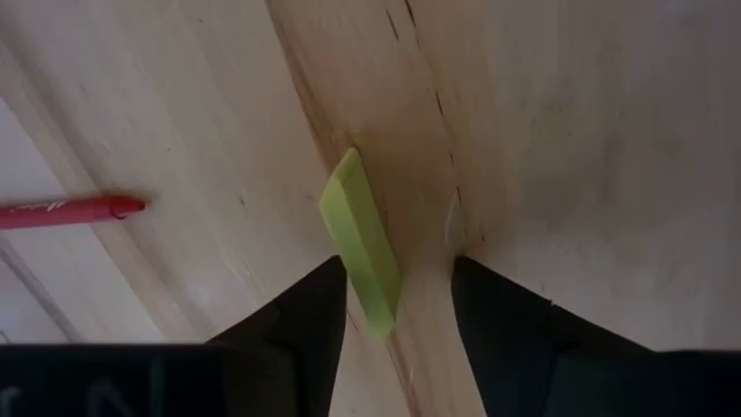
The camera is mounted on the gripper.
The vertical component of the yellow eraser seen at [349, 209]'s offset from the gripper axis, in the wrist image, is 0.026 m up.
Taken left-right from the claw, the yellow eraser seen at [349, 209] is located 0.016 m to the left.
